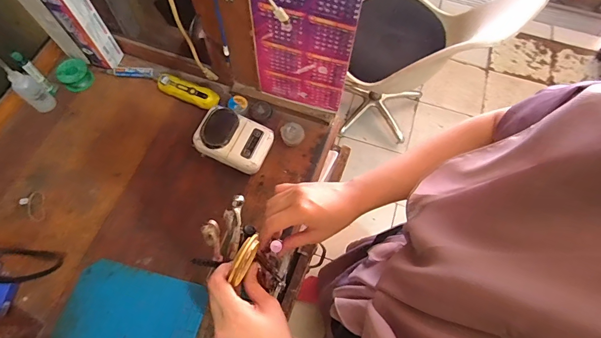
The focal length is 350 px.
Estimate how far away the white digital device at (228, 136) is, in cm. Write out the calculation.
Edges: (199, 124), (266, 156)
Actual span ≈ 12.4 cm
Span in the image = √((266 − 199)² + (156 − 124)²) = 74 px
Distance = focal length × actual span ÷ span in the image = 350 × 12.4 ÷ 74 = 58.6 cm
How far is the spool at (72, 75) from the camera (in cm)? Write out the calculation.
Edges: (62, 61), (89, 88)
Actual span ≈ 7.0 cm
Span in the image = √((89 − 62)² + (88 − 61)²) = 38 px
Distance = focal length × actual span ÷ span in the image = 350 × 7.0 ÷ 38 = 64.5 cm
